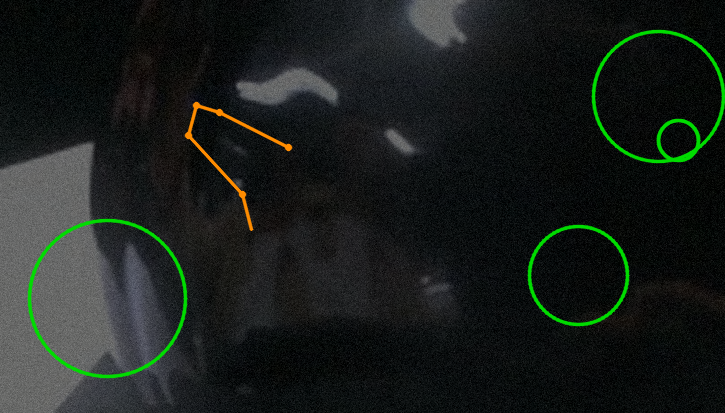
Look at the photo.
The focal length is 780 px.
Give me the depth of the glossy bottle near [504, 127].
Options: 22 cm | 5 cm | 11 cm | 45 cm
5 cm
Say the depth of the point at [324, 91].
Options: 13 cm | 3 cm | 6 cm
6 cm
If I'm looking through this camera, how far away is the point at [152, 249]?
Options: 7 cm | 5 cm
7 cm
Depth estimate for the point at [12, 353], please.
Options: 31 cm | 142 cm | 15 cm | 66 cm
31 cm
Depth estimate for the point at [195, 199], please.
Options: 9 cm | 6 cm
6 cm
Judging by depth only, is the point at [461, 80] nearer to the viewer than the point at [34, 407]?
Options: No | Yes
Yes
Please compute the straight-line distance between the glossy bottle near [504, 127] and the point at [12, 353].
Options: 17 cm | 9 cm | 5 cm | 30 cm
30 cm
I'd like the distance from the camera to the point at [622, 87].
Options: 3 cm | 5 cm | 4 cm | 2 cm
5 cm
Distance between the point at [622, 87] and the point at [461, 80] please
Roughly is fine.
1 cm.
